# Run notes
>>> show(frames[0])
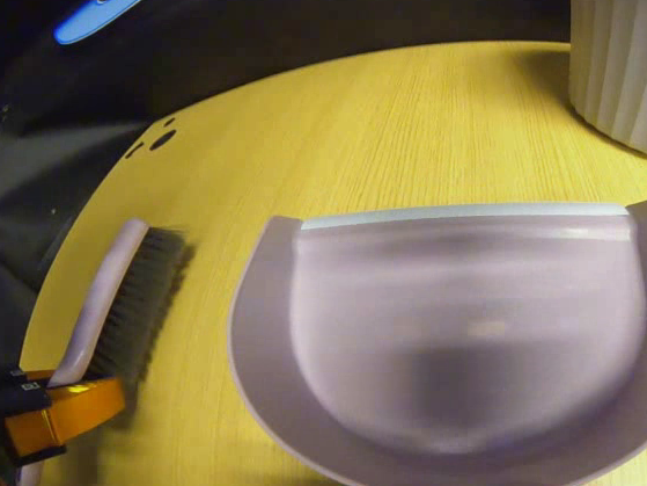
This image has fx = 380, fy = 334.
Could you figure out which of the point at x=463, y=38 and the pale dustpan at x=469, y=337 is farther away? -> Looks like the point at x=463, y=38.
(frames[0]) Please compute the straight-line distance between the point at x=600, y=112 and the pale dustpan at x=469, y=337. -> Roughly 24.0 cm.
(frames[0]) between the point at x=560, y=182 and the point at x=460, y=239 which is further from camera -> The point at x=560, y=182 is further.
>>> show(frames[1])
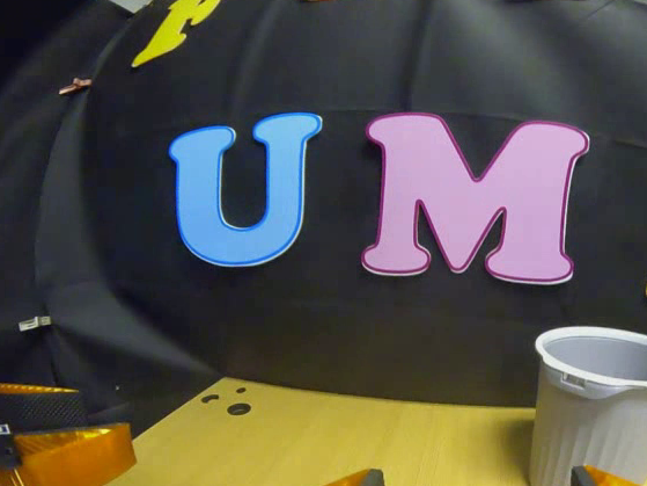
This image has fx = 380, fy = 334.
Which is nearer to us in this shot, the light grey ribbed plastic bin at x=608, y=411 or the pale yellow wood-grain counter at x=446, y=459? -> Should be the light grey ribbed plastic bin.
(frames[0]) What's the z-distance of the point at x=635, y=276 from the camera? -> Maybe 12.4 cm.
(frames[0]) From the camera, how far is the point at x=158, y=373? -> Estimated at 25.2 cm.
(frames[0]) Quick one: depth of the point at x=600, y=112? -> Roughly 22.1 cm.
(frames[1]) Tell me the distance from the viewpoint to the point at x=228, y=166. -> The depth is 65.7 cm.
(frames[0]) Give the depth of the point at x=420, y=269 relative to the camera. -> About 17.2 cm.
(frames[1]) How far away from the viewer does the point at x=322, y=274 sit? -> 62.7 cm from the camera.
